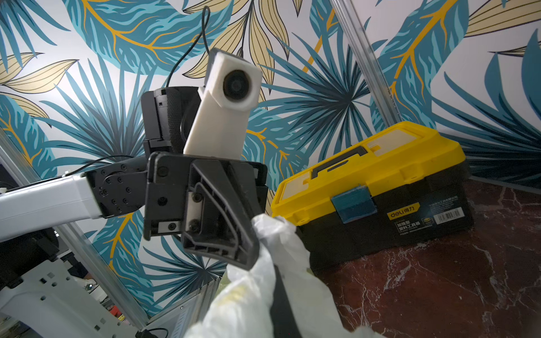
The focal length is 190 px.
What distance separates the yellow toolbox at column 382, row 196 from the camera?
~341 mm
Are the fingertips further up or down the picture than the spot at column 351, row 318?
up
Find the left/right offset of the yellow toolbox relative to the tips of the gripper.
207 mm to the right
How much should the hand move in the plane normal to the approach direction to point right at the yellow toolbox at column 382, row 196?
207 mm to the right, 109 mm down
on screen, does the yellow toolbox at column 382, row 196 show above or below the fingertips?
above
